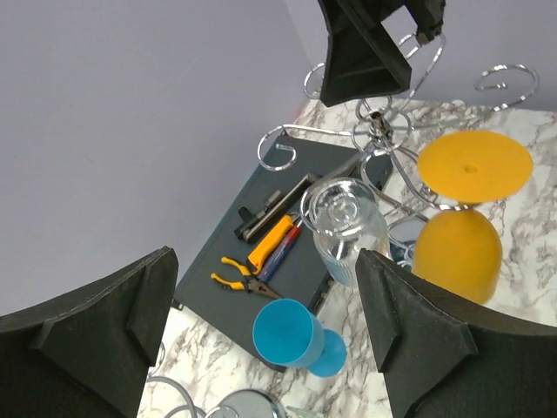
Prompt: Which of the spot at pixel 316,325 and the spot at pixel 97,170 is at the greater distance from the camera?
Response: The spot at pixel 97,170 sits farther back.

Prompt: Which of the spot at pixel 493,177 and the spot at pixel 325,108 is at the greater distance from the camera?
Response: The spot at pixel 325,108 sits farther back.

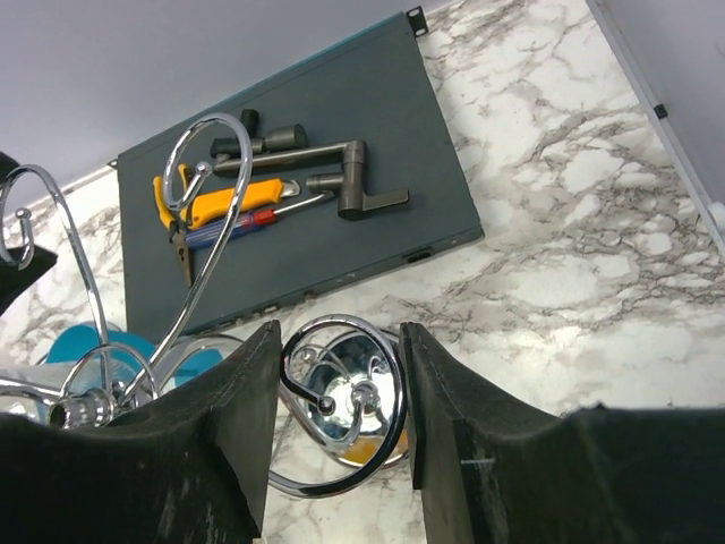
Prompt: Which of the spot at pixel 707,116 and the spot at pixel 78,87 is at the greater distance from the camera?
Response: The spot at pixel 78,87 sits farther back.

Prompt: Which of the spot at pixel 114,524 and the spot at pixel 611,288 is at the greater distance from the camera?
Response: The spot at pixel 611,288 sits farther back.

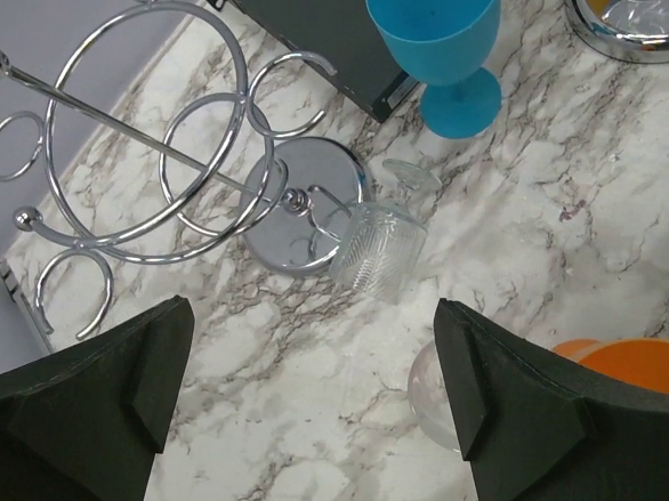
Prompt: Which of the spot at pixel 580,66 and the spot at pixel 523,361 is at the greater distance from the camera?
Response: The spot at pixel 580,66 sits farther back.

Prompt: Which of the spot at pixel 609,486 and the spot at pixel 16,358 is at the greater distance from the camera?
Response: The spot at pixel 16,358 sits farther back.

